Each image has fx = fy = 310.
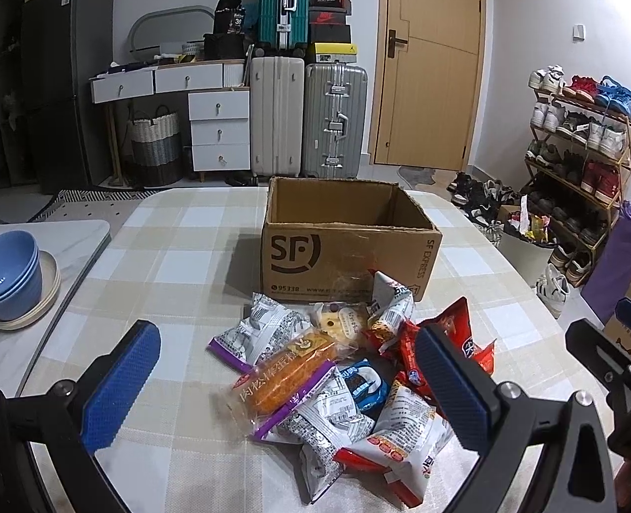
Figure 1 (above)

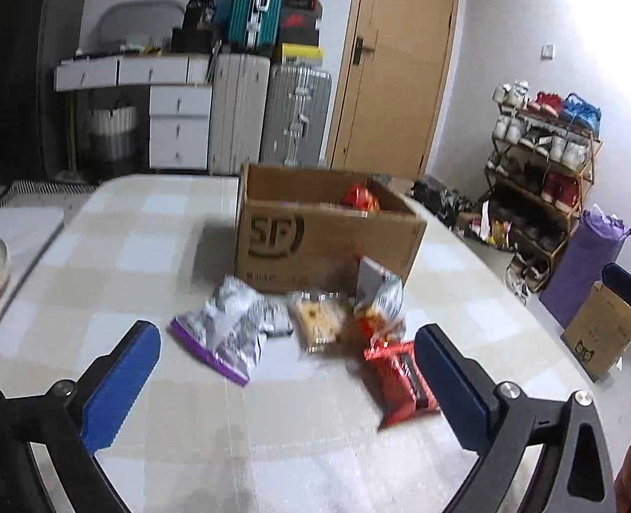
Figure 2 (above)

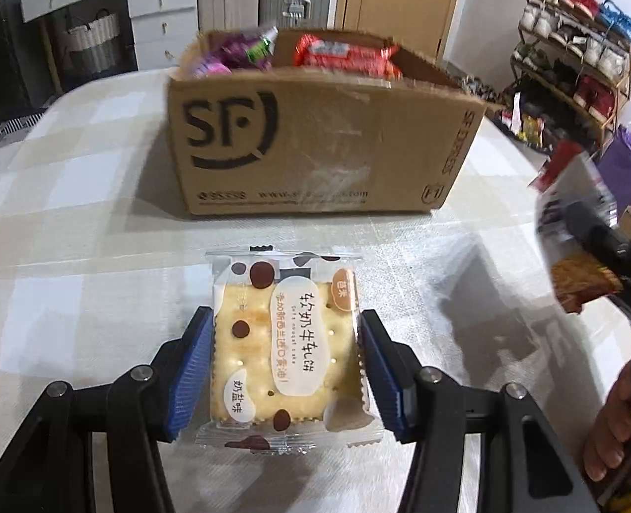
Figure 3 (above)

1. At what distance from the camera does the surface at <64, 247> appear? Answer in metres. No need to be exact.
0.21 m
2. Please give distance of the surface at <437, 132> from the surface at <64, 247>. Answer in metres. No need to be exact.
0.33 m
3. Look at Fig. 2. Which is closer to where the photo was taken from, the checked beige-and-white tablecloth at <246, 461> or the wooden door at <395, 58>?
the checked beige-and-white tablecloth
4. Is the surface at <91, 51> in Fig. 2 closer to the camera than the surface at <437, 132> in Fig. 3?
no
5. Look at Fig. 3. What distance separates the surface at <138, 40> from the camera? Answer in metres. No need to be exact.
1.04 m
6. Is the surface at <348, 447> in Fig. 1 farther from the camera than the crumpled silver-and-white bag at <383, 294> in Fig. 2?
no
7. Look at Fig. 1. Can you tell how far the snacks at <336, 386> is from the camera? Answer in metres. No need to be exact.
0.23 m
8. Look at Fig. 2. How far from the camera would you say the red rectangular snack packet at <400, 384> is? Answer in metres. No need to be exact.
0.24 m
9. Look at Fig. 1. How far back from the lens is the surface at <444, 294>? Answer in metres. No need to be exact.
0.41 m
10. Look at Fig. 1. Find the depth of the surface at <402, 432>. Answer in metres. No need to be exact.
0.19 m
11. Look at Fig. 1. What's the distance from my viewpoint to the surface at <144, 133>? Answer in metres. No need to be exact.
1.51 m
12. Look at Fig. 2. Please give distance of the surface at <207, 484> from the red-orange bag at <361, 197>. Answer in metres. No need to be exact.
0.37 m
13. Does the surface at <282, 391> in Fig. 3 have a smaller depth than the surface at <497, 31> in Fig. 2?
yes
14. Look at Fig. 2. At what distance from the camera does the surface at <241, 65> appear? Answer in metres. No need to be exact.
1.40 m
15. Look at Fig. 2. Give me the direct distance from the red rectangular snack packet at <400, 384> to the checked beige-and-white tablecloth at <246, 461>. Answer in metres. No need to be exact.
0.14 m
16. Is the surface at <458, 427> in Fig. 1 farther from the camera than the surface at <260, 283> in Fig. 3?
no
